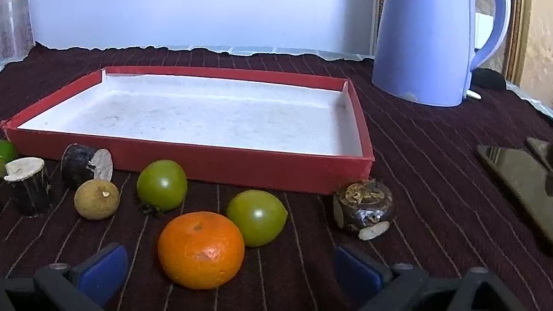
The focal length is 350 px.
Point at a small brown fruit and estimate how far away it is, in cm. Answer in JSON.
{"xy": [97, 197], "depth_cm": 21.1}
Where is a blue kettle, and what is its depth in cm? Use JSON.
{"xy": [427, 56], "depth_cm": 40.7}
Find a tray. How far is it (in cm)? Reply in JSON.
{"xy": [243, 127], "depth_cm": 34.1}
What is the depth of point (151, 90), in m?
0.434
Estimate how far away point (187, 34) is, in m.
0.993
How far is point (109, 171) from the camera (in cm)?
25.8
